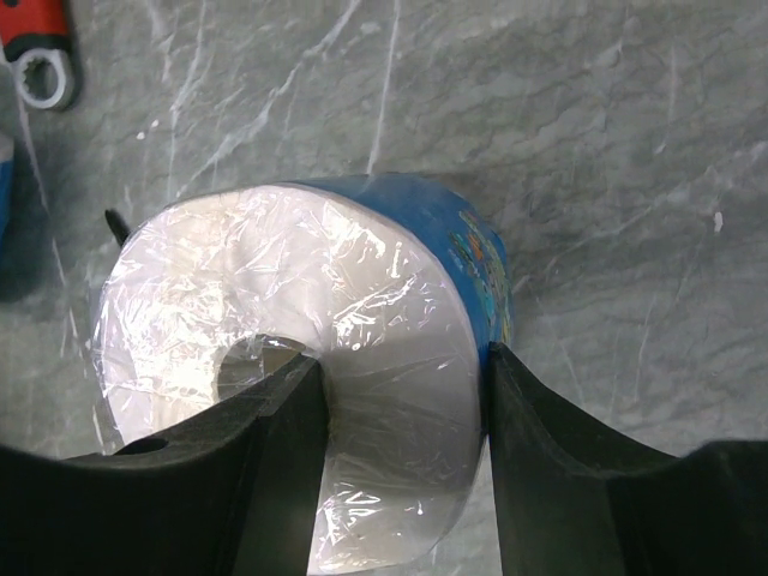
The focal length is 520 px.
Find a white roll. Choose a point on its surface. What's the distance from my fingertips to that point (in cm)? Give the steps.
Where the fingertips would meet: pixel (409, 351), depth ≈ 14.9 cm
White roll: pixel (265, 261), depth ≈ 12.6 cm
Ahead = object depth - fingertip depth = 12.6 - 14.9 = -2.3 cm
Right of the fingertips ≈ -3.4 cm
Down from the fingertips ≈ -2.5 cm
Straight-line distance = sqrt(ahead^2 + right^2 + down^2) = sqrt((-2.3)^2 + (-3.4)^2 + (-2.5)^2) = 4.8 cm
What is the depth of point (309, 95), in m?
0.25
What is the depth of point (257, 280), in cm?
12.7
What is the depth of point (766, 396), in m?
0.23
